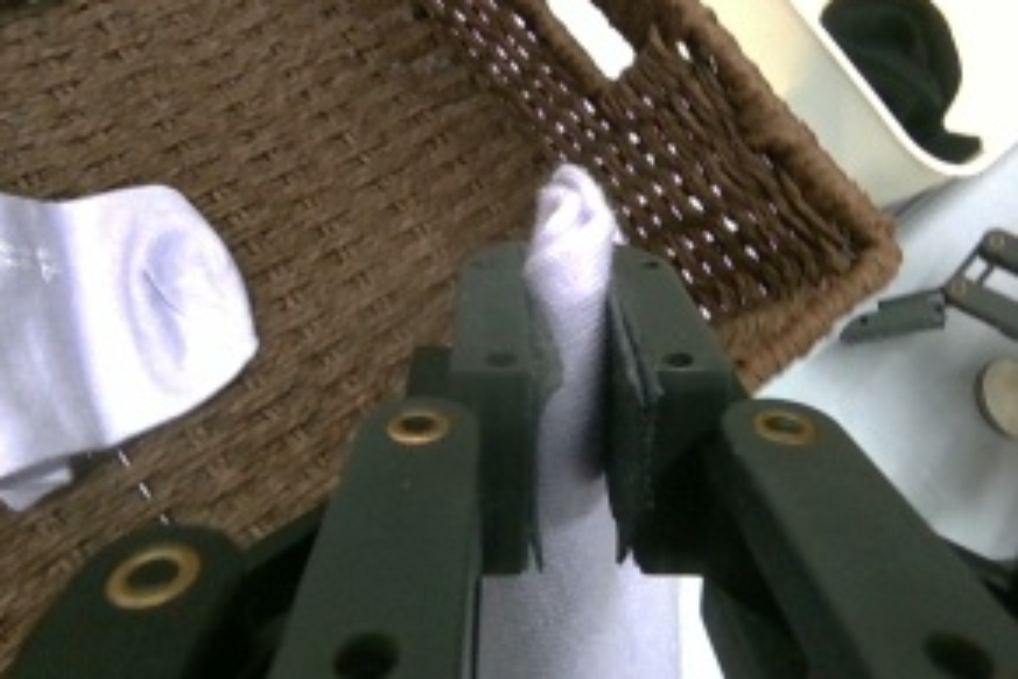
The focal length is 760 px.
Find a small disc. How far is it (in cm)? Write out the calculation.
Location: (1009, 390)
Opposite edges: (1011, 362), (1011, 439)
Size in pixels = 439 − 362 = 77 px
Real size ≈ 3.5 cm
Depth = focal length × real size / size in pixels = 760 × 3.5 / 77 = 34.5 cm
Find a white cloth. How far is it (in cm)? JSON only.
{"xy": [68, 323], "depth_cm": 23.2}
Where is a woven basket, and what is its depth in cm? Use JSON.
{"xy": [320, 68], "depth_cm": 30.2}
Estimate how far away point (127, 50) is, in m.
0.282
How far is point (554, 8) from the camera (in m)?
0.267
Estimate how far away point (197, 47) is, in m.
0.291
